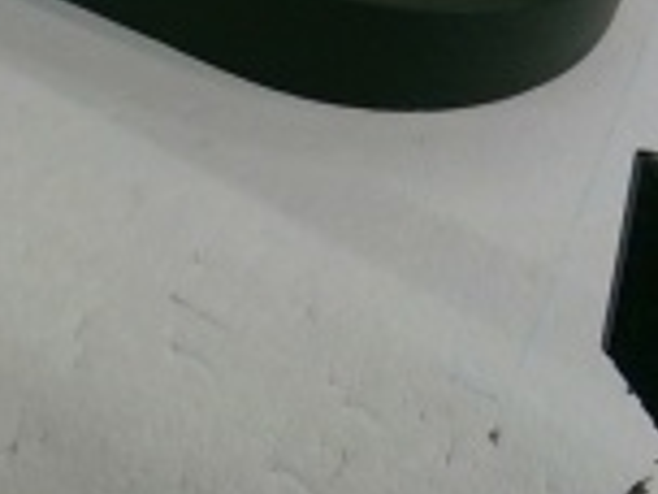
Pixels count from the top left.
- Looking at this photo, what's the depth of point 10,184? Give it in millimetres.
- 191 millimetres
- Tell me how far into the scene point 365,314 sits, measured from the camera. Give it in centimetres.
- 18.8 centimetres
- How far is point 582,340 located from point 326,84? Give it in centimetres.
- 7.9 centimetres
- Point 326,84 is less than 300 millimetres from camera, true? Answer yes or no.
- yes
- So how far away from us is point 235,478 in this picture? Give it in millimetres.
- 161 millimetres
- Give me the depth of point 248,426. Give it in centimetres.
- 16.8 centimetres
